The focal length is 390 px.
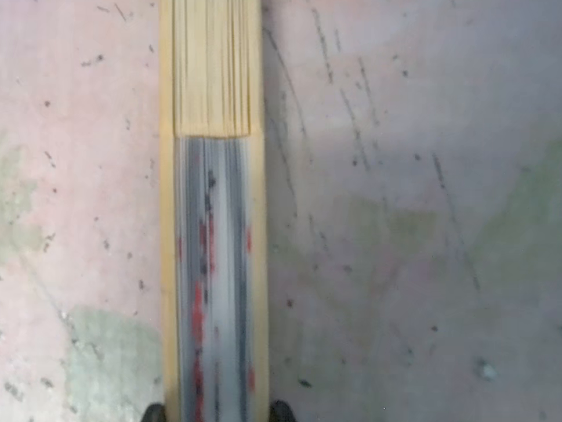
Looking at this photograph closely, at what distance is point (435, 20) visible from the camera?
10.2cm

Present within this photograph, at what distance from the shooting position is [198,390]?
0.081m

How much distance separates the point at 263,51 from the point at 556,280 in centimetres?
8.6

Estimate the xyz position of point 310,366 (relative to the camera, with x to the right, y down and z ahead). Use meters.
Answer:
(0.006, 0.036, 0.101)

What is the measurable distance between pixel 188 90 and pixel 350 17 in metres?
0.045

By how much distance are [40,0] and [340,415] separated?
5.00 inches

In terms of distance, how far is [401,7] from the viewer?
0.101 m

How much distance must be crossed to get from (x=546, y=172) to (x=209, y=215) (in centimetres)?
8.0

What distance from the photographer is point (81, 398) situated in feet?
0.323

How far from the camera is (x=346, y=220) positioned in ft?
0.335

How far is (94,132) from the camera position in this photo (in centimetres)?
9.7

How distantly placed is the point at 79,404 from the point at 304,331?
62 millimetres

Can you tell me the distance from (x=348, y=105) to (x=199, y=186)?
4.3 centimetres

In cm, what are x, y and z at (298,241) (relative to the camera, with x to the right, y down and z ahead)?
(0.4, 0.7, 10.1)

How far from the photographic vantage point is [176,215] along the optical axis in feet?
0.276

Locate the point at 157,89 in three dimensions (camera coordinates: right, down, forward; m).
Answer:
(-0.033, -0.030, 0.098)

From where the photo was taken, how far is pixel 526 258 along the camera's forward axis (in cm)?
10.5

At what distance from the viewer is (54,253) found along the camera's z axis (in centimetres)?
9.7
